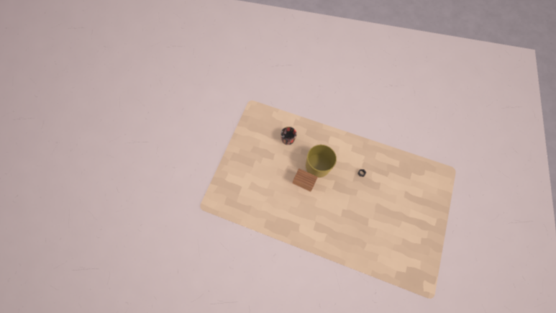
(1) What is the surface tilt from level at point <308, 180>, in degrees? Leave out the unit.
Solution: 1
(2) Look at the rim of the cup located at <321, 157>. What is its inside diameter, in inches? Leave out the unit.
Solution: 2.4
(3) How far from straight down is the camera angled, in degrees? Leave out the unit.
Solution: 23
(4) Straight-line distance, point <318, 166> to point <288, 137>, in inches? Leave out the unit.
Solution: 4.0
